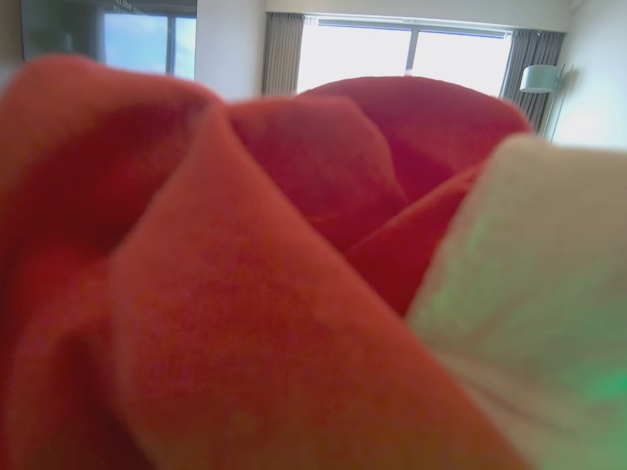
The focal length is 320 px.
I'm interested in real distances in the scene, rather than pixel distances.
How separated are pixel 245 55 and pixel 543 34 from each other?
2.642m

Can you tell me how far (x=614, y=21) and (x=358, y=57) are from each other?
6.556 feet

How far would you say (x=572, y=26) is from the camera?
8.554 feet

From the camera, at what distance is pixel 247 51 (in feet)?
9.340

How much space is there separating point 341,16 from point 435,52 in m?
0.974

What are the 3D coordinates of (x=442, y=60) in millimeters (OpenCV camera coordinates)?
(1251, -1695, 3081)

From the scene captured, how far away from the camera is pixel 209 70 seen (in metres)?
2.362

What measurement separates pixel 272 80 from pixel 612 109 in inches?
105.75

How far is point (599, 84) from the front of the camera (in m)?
2.135

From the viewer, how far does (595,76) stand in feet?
7.145

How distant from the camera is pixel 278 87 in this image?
10.255ft

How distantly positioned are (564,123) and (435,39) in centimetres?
140.2

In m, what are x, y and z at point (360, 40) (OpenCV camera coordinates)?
(0.472, -1.940, 3.177)

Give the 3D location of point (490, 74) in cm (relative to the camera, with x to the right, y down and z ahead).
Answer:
(168.0, -152.6, 299.9)

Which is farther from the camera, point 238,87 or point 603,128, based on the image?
point 238,87

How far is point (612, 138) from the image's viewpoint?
75.44 inches

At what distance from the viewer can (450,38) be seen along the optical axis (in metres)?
3.024

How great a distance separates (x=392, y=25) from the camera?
3.087m

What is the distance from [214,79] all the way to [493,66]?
254.5 cm

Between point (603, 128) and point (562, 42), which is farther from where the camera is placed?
point (562, 42)
